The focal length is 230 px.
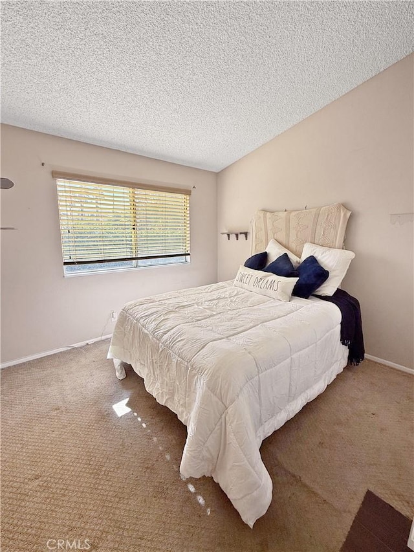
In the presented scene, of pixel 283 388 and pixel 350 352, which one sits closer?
pixel 283 388

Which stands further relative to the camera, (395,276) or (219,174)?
(219,174)

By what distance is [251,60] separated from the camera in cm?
171

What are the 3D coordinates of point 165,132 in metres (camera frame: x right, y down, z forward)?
(-0.46, -1.60, 2.52)

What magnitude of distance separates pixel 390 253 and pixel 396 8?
1750 mm

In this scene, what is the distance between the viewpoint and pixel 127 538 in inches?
38.1

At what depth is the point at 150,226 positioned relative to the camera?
3.18m

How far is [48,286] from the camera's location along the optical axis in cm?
247

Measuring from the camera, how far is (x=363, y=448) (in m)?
1.37

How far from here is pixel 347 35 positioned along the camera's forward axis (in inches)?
64.0

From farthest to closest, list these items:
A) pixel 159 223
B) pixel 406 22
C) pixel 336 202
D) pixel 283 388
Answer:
pixel 159 223, pixel 336 202, pixel 406 22, pixel 283 388

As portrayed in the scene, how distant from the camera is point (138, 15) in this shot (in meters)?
1.31

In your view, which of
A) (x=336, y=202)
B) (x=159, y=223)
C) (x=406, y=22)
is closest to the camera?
(x=406, y=22)

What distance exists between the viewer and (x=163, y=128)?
2.45 meters

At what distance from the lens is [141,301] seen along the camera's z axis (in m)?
2.05

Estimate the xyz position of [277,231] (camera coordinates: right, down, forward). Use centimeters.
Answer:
(92, -58, 293)

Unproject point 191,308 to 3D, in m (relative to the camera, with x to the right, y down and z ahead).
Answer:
(-0.13, 0.27, 1.91)

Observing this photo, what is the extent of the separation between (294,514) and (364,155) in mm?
2810

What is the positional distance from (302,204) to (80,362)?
3068 millimetres

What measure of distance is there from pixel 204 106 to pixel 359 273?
90.0 inches

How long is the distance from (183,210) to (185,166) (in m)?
0.64

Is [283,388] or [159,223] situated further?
[159,223]

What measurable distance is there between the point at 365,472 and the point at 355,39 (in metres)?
2.84
